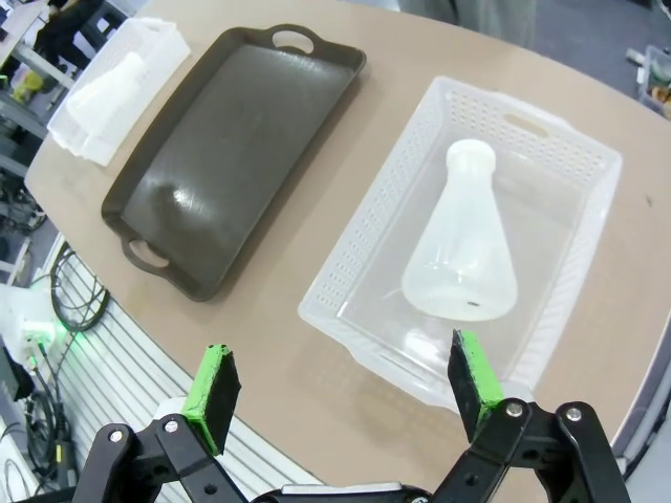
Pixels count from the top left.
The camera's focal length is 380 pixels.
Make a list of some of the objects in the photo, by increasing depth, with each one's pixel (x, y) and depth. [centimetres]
- white plastic bottle: [460, 267]; 30.3 cm
- white plastic basket: [555, 187]; 37.0 cm
- brown serving tray: [196, 184]; 50.1 cm
- white plastic basket: [106, 101]; 56.5 cm

